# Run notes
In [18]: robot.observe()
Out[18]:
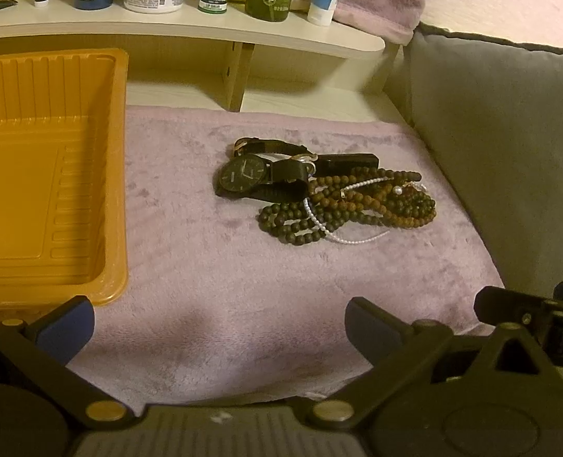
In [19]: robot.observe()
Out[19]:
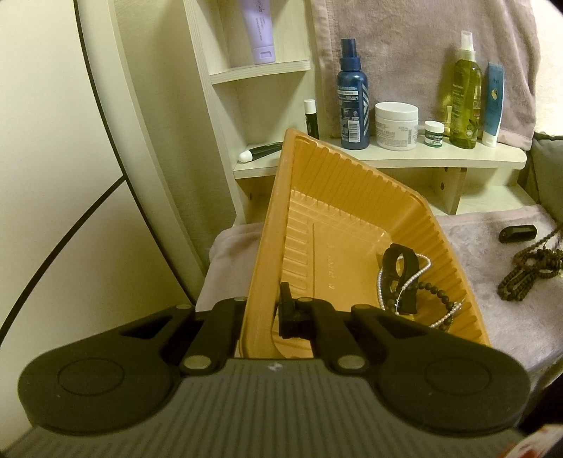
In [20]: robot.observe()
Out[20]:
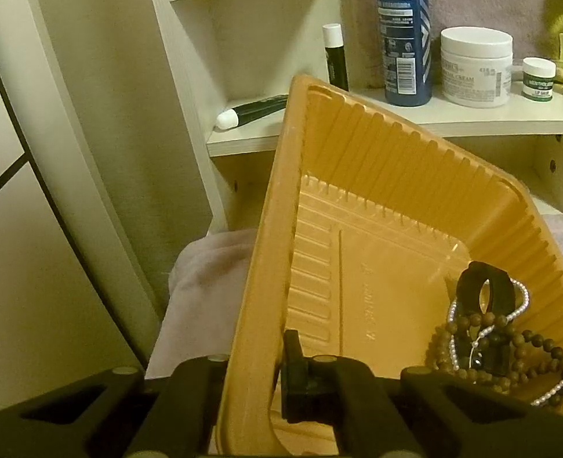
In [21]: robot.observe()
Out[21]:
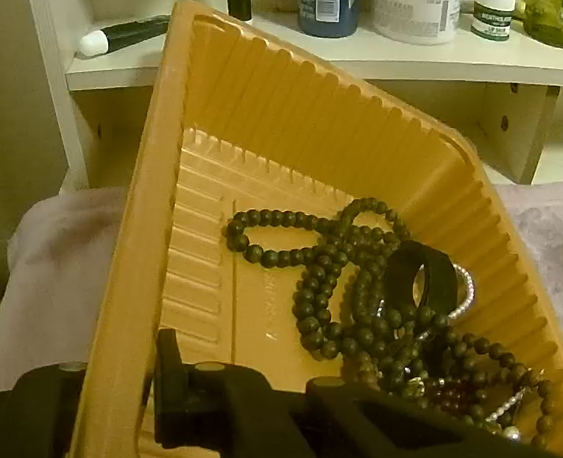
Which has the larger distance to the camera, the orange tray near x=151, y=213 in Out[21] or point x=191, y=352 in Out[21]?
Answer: point x=191, y=352 in Out[21]
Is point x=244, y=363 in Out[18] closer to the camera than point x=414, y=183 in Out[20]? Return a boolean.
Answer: true
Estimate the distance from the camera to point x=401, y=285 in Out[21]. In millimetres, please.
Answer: 257
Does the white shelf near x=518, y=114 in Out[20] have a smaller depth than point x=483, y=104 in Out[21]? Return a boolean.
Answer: true
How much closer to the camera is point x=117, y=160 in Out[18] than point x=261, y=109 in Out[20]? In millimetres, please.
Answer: 124
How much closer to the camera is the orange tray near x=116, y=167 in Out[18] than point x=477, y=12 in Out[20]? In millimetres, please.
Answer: 94
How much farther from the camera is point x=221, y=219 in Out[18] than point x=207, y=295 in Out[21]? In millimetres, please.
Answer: 77
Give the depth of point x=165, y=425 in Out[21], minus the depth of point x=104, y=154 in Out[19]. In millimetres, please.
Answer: -247
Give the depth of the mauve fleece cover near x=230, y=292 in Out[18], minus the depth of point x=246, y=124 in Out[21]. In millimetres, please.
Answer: -43
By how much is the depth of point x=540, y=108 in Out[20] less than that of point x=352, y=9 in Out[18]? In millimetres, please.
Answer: 89
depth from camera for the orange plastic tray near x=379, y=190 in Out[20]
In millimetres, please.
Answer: 306
